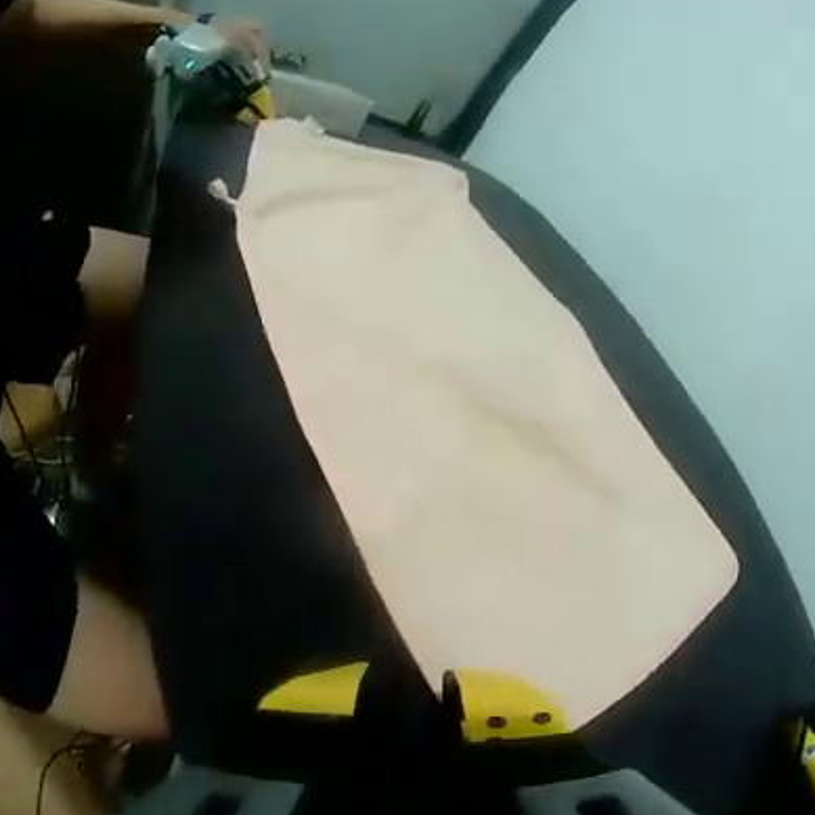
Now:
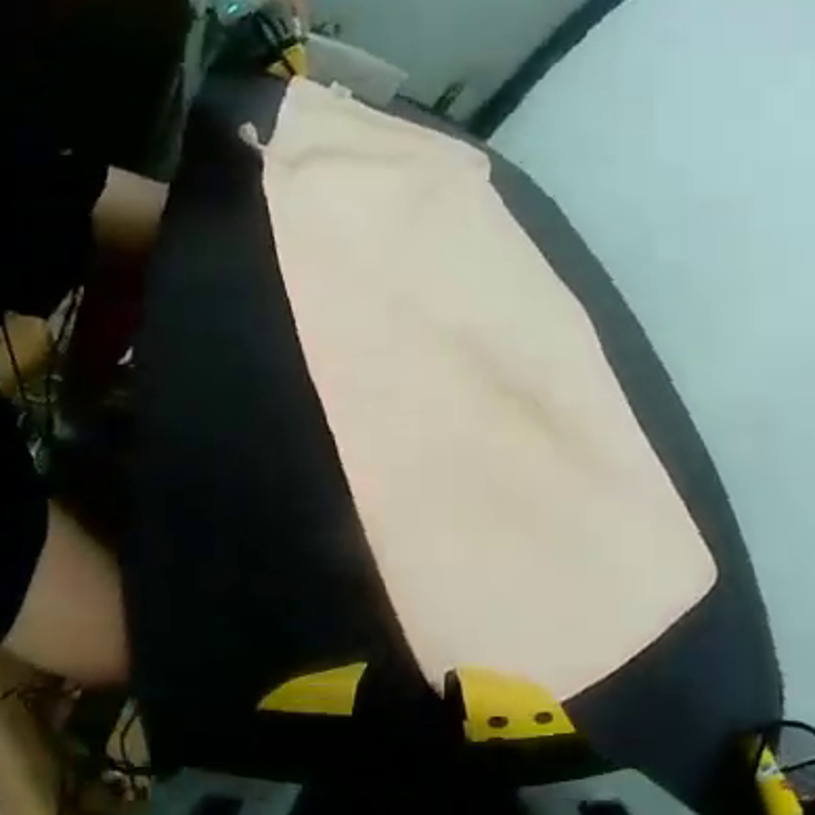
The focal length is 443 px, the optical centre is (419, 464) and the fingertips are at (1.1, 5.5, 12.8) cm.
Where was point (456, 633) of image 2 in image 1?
[461, 647]
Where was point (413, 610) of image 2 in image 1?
[414, 625]
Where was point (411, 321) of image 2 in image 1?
[400, 361]
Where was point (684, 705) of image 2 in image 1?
[724, 697]
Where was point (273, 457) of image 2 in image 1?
[271, 505]
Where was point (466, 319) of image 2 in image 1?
[451, 348]
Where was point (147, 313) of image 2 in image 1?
[140, 375]
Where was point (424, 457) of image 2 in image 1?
[422, 494]
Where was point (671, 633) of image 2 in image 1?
[703, 629]
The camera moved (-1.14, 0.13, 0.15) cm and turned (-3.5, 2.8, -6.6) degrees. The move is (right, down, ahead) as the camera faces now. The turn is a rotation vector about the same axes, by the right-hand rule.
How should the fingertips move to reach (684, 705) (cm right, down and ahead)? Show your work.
Match in image 1: (724, 697)
Lens distortion: too large to triangulate
Depth ~ 23.5 cm
Right of the camera ~ 18.6 cm
Down from the camera ~ 16.9 cm
Offset = (right, down, depth) - fingertips = (18.6, 16.9, 23.5) - (1.1, 5.5, 12.8) = (17.5, 11.4, 10.7) cm
If I closed now, would that point be between the fingertips? no
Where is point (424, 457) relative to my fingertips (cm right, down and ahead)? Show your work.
Match in image 1: (422, 494)
Lens distortion: small
With the camera's turn undone = (422, 494) rotated by (3.5, -2.8, 6.6) degrees = (398, 466)
Shift in x = 398 - 424 = -26 px
Pixels from centre = 398 - 419 = -21 px
Depth = (focal length * move right - pixels from centre * move ahead) / shift = (443 * (-1.14) - (-21) * 0.15) / (-26) = (-505.02 - (-3.15)) / (-26) = -501.87 / (-26) = 19.3 cm
Right of the camera = (x - centre x) * depth / focal length = (424 - 419) * 19.3 / 443 = 0.2 cm
Down from the camera = (y - centre y) * depth / focal length = (457 - 464) * 19.3 / 443 = -0.3 cm
Offset = (right, down, depth) - fingertips = (0.2, -0.3, 19.3) - (1.1, 5.5, 12.8) = (-0.9, -5.8, 6.5) cm
If I closed now, would that point be between the fingertips? no
